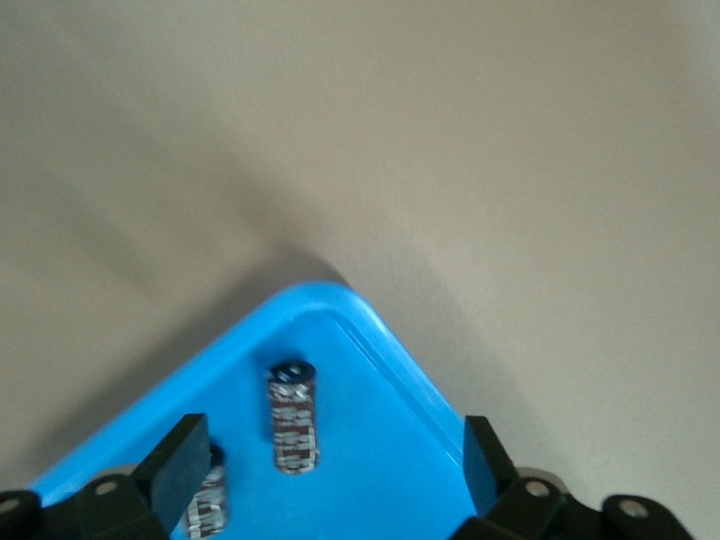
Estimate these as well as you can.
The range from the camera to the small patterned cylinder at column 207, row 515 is 25.3 cm.
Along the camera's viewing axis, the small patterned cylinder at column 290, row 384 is 24.7 cm out.
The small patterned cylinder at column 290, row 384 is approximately 2.4 cm in width.
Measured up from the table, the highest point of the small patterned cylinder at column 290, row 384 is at 2.5 cm.
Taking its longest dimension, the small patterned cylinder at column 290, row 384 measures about 6.9 cm.
